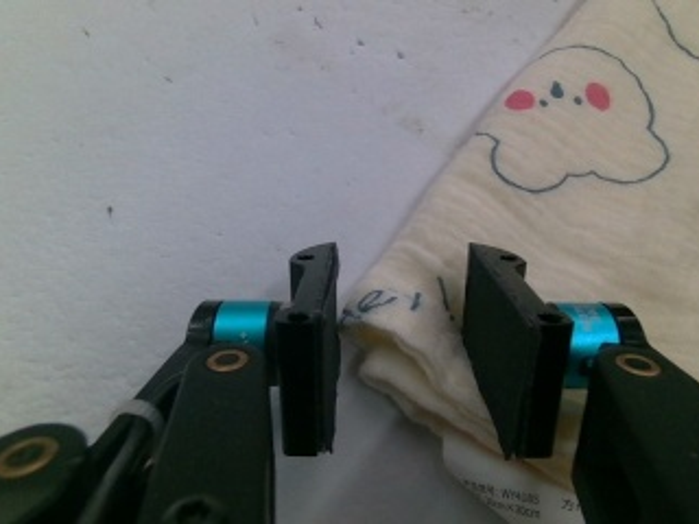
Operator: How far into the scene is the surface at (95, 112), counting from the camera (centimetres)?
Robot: As far as I can tell, the surface at (95, 112) is 13.0 cm from the camera.
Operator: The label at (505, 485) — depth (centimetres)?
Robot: The z-distance from the camera to the label at (505, 485) is 7.8 cm.
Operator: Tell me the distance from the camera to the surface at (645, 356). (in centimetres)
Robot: The camera is separated from the surface at (645, 356) by 7.4 cm.
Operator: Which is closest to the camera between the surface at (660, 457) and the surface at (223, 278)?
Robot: Between the surface at (660, 457) and the surface at (223, 278), the lens is nearest to the surface at (660, 457).
